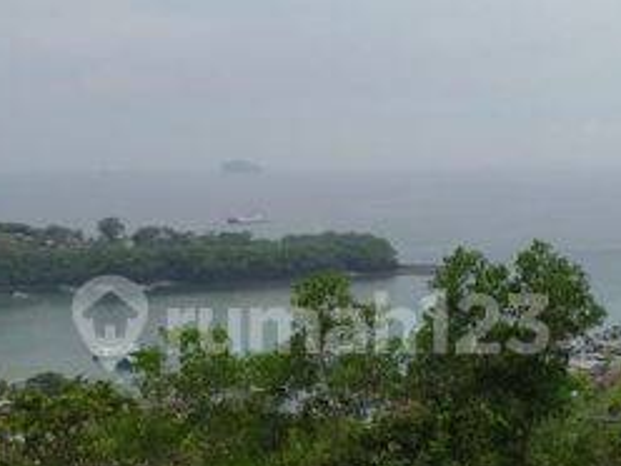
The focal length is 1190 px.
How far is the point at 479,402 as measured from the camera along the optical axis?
10.7 meters

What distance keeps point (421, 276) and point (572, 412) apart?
31.9 meters

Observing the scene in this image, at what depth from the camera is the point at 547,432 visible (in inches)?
435

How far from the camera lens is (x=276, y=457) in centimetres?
1081

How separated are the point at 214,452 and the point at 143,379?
1084 mm

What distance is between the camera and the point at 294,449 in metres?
10.6

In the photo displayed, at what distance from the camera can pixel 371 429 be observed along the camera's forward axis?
10614 millimetres

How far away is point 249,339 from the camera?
1344 centimetres

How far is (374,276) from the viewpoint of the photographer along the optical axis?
44.4 metres

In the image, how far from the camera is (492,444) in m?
10.6

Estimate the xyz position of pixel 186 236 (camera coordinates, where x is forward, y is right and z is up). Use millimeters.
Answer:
(60942, -6347, -241)

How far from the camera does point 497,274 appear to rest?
10.7 meters

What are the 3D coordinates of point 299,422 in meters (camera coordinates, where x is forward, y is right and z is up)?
(11.15, -0.11, -1.80)

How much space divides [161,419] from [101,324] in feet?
92.7

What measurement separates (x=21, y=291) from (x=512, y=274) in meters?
47.8

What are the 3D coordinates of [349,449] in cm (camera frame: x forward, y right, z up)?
(1049, 35, -194)

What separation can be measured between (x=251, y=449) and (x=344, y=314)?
5.09 ft
